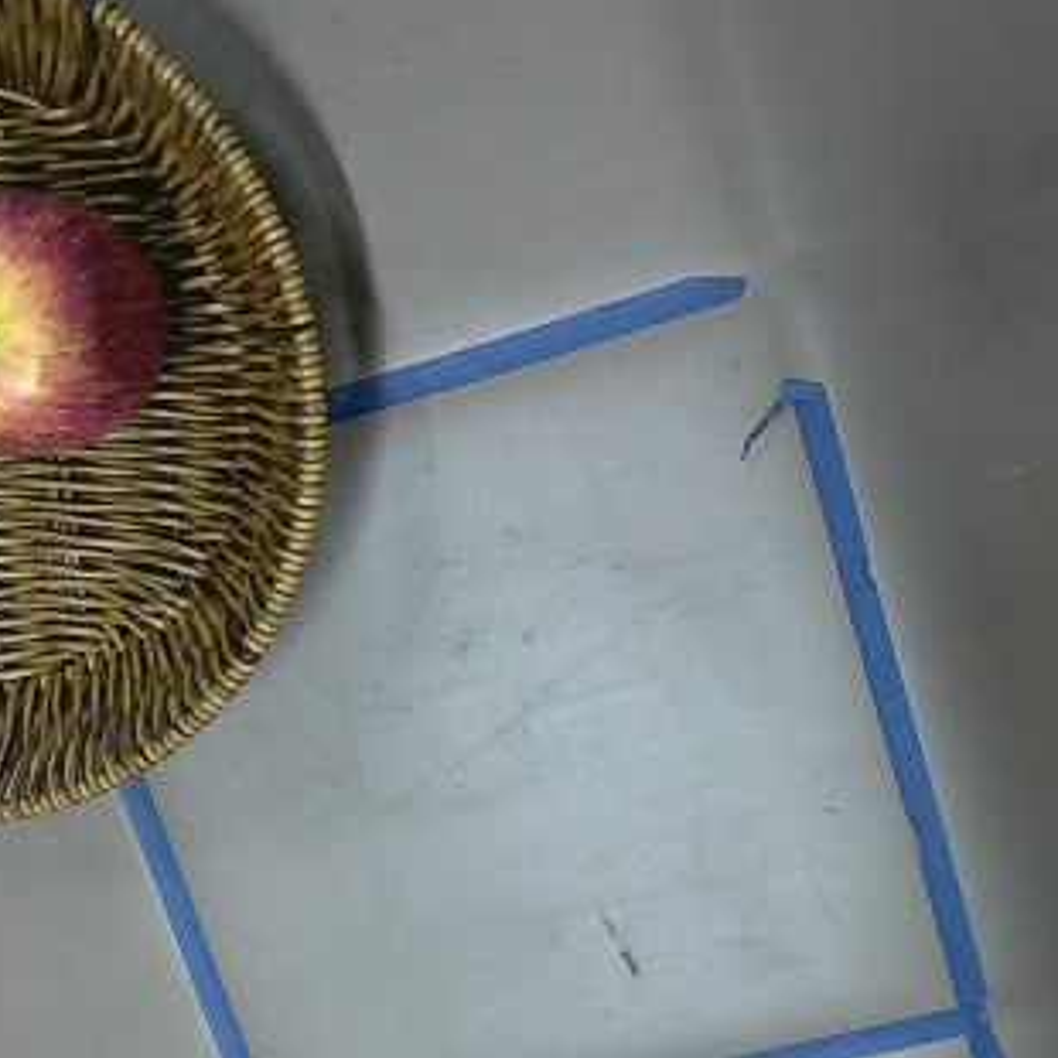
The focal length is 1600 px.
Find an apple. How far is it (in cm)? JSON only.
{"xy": [22, 302], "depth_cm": 39.7}
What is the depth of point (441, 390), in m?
0.459
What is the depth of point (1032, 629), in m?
0.462
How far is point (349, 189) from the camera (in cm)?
44.8
